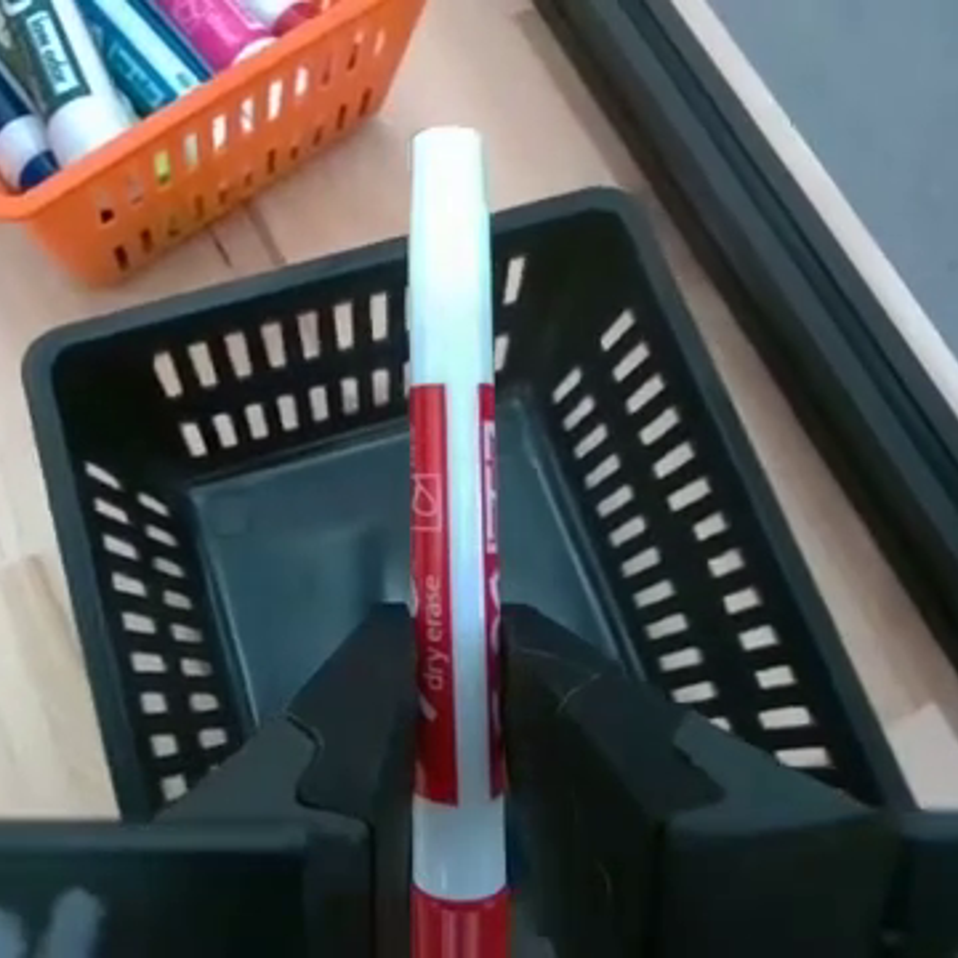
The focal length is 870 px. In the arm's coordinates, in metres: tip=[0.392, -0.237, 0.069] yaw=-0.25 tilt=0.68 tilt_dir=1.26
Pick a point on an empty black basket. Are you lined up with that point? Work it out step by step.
Empty black basket: at (312, 533)
Going straight down, the gripper lands at: (453, 627)
Error right in the image ≈ -0.019 m
Error up in the image ≈ 0.031 m
Image right, in the arm's axes = (cos(yaw), sin(yaw)) = (cos(-0.25), sin(-0.25)) = (0.969, -0.247)
Image up, in the arm's axes = (-sin(yaw), cos(yaw)) = (0.247, 0.969)
Move = error right · image right + error up · image up = -0.019 · (0.969, -0.247) + 0.031 · (0.247, 0.969) = (-0.011, 0.035) m
Goal = tip + move = (0.392, -0.237) + (-0.011, 0.035) = (0.381, -0.202) m
Length of the move = √((-0.011)² + 0.035²) = 0.037 m
Lined up (within 0.02 m)? 0.037 ≥ 0.02, so no
